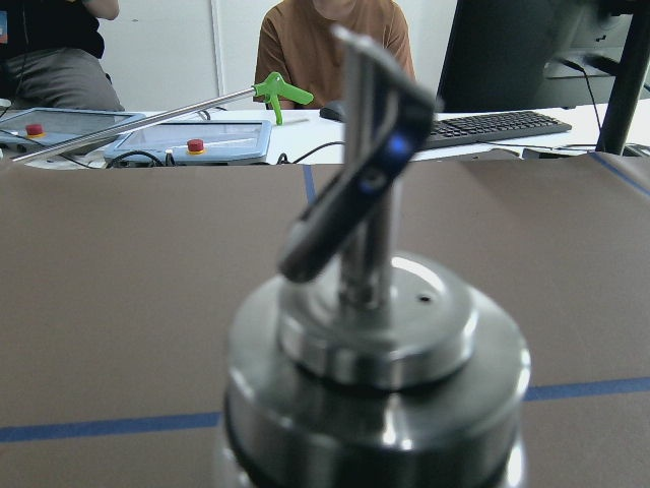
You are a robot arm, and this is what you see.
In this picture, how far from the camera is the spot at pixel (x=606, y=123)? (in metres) 0.746m
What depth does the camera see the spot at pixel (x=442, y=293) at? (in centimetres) 16.0cm
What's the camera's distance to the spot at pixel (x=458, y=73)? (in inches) 27.3in
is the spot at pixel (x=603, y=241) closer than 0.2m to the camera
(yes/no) no
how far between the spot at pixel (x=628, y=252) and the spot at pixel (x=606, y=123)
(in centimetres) 39.9cm
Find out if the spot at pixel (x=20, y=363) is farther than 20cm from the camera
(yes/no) yes
